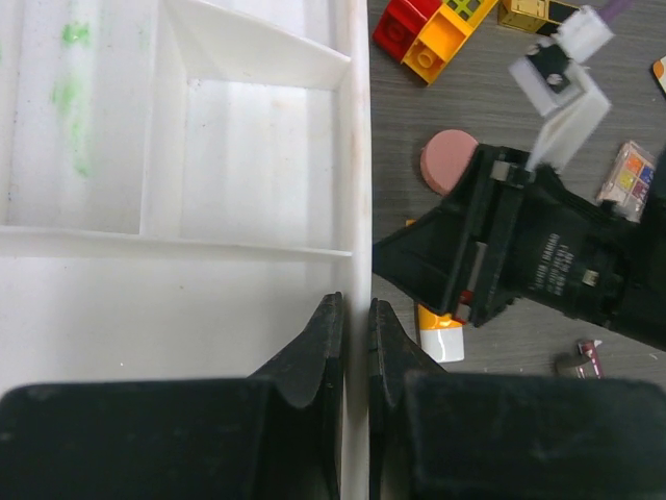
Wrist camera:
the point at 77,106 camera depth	0.15 m
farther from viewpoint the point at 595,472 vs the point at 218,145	the point at 218,145
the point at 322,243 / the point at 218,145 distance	0.05 m
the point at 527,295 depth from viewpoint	0.24 m
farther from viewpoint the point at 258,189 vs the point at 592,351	the point at 592,351
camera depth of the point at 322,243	0.15 m
